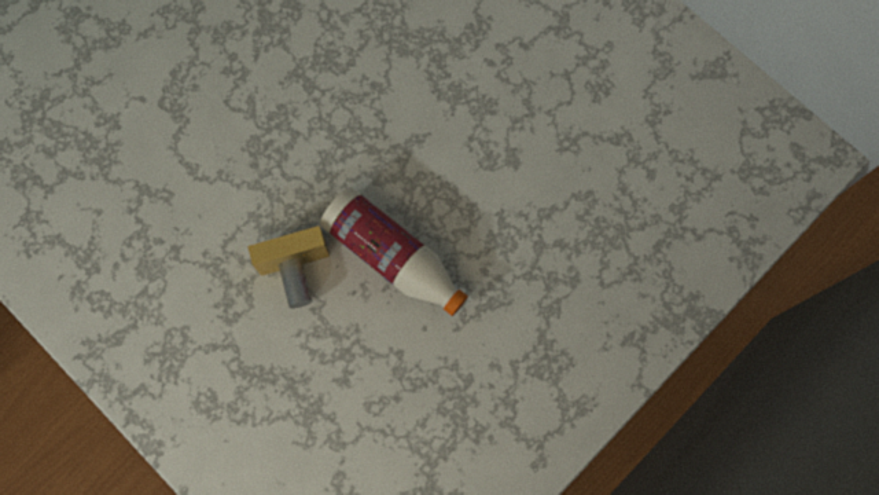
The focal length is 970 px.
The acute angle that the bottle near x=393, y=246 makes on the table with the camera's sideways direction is 39°.
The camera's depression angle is 76°.
